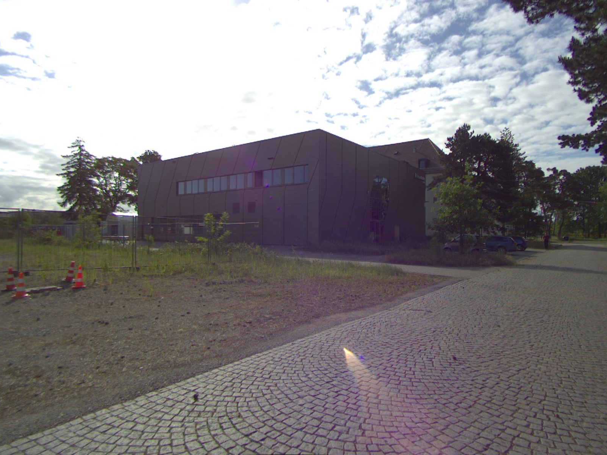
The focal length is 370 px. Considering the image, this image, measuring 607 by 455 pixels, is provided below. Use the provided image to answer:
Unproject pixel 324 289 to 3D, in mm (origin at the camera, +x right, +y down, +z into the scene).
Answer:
(523, 1527, 9635)

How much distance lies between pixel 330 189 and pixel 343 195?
253cm

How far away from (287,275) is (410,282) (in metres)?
3.76

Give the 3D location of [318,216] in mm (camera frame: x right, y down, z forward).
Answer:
(1271, -939, 32887)

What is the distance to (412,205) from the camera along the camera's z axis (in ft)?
168

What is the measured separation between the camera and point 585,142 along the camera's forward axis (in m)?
31.4

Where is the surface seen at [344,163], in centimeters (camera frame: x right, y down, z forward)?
(397, -596, 3649)

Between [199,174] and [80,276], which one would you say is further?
[199,174]

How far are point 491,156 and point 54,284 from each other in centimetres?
6005

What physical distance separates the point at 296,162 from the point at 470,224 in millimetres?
16745

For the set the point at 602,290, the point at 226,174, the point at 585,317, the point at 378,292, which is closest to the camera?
the point at 585,317

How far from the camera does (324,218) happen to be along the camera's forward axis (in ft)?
110

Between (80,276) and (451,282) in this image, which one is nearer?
(80,276)

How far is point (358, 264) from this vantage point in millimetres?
15420

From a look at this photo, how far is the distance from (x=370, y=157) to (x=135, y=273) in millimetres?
33263

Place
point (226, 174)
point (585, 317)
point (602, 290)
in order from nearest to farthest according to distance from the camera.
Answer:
point (585, 317) → point (602, 290) → point (226, 174)

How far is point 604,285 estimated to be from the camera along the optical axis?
10959 millimetres

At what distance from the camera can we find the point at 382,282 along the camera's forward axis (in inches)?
446

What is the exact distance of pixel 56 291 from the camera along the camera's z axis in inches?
312

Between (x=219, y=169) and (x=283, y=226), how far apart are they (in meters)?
10.8

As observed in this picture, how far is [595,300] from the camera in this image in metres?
8.49

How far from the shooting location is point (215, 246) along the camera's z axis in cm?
1996

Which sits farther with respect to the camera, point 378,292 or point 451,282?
point 451,282
